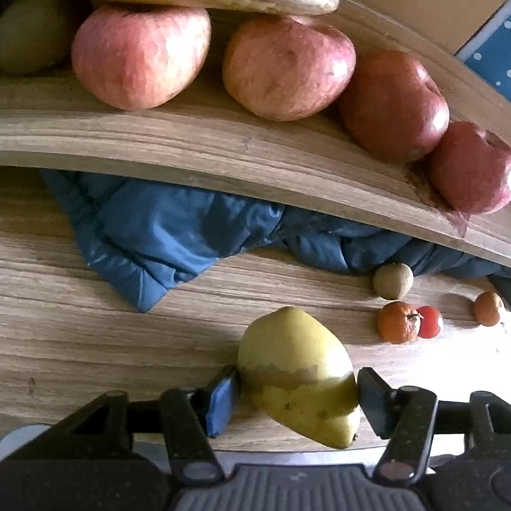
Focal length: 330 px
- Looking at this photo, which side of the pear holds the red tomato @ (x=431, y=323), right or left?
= right
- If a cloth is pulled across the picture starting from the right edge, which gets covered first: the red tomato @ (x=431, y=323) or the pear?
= the red tomato
